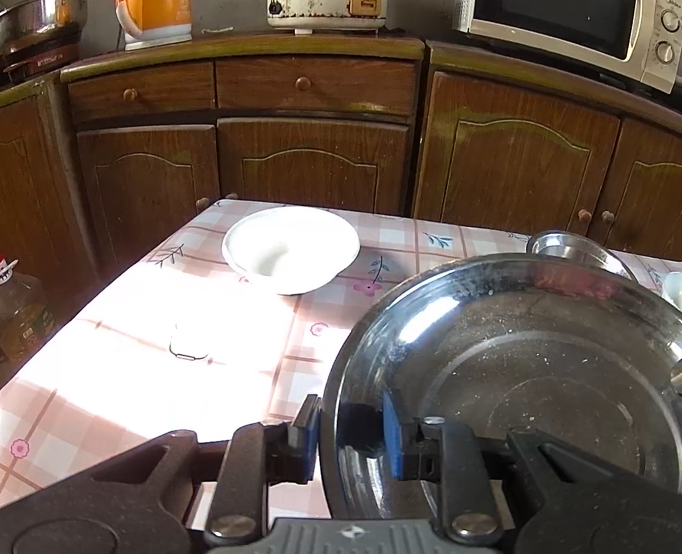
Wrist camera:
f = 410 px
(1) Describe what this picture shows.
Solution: A gripper reaches over a table with a checked, floral cloth, holding the rim of or hovering by a large shiny metal dish near a white bowl, with wooden kitchen cabinets and a microwave behind.
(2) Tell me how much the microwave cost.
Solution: Can't tell from the photo.
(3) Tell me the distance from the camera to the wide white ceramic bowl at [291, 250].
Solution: Approximately 20.2 in
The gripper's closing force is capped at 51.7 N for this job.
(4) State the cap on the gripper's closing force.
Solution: The closing force is capped at 51.7 N.
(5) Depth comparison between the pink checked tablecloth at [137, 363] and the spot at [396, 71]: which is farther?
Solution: The spot at [396, 71]
